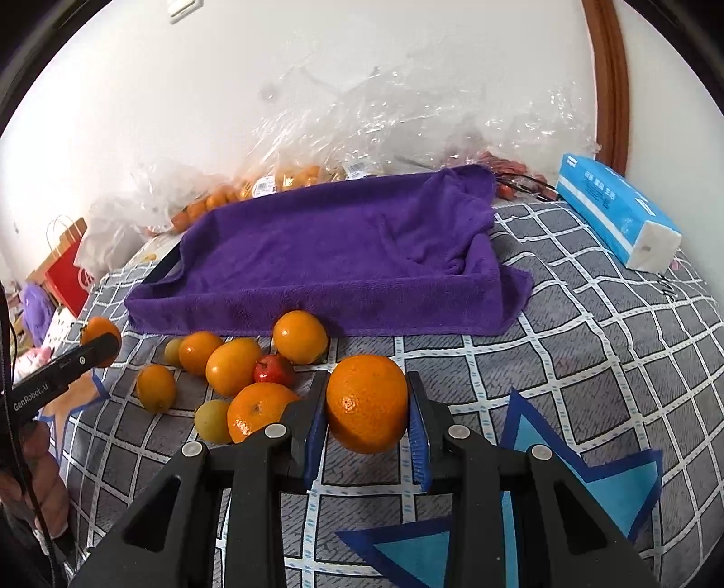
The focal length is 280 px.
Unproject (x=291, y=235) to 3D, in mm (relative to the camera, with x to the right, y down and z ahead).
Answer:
(-84, -80, 295)

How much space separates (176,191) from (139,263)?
13.7 cm

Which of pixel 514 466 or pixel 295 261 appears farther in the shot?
pixel 295 261

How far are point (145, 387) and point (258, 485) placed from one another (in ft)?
0.488

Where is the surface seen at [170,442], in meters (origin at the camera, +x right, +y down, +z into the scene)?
(-0.125, 0.085, 0.129)

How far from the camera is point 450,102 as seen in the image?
24.7 cm

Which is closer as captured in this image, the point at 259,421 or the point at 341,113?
the point at 259,421

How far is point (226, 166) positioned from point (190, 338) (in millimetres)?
466

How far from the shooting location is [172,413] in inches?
5.81

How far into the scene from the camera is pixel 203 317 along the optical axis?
185 millimetres

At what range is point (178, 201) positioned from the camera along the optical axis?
1.227ft

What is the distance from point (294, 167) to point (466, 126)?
266 millimetres

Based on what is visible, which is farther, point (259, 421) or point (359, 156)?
point (359, 156)

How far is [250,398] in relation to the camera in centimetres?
12.2

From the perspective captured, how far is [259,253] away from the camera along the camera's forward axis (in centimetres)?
27.8

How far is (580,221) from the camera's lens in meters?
0.216

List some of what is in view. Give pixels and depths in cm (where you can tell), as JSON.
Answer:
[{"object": "purple towel", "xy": [335, 244], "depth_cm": 26.3}, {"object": "blue tissue pack", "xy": [615, 212]}]

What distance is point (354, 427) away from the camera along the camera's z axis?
0.090 metres
